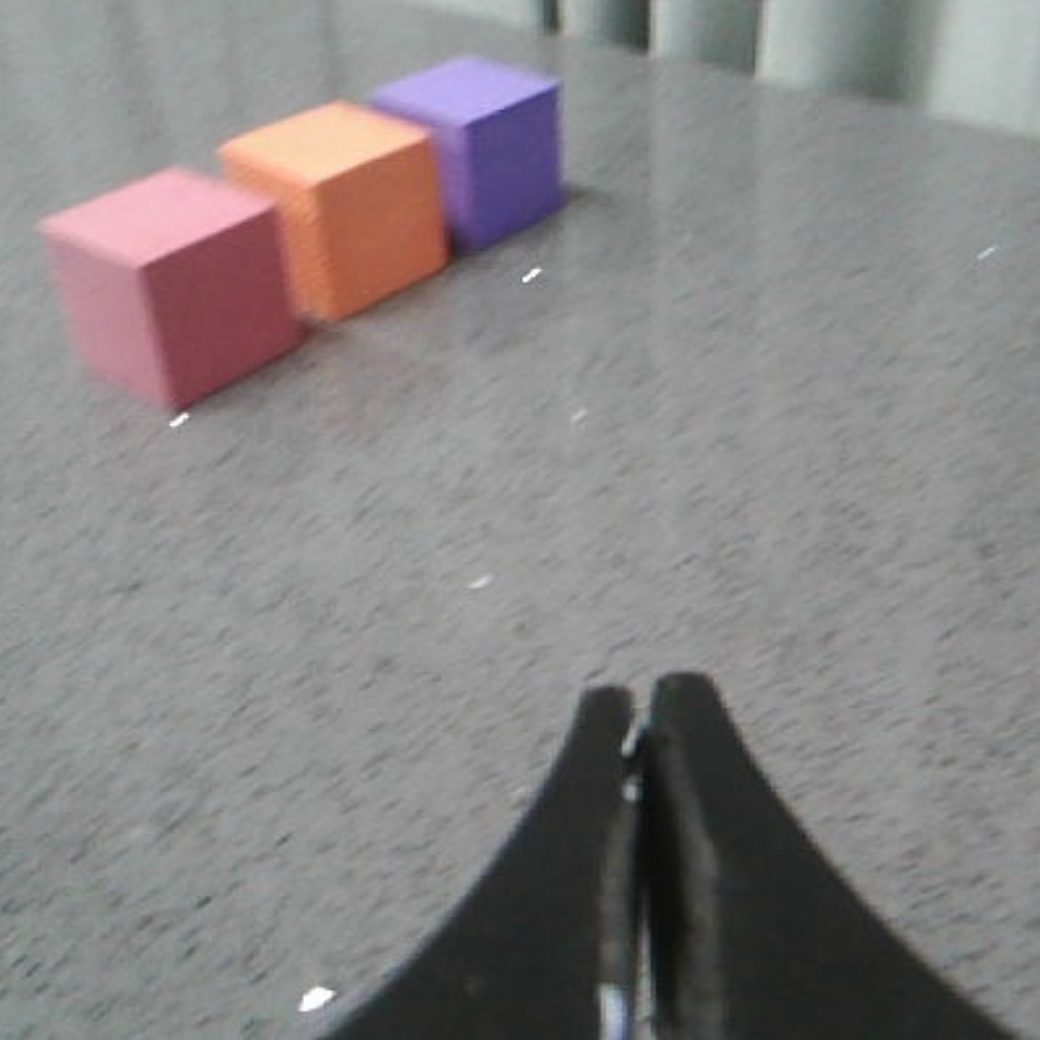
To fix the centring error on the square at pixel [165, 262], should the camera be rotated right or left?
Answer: left
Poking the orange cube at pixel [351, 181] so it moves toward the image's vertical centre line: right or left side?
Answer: left
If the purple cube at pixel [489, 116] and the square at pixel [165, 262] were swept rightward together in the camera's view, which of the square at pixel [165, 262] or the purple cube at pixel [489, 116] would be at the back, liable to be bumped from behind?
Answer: the square
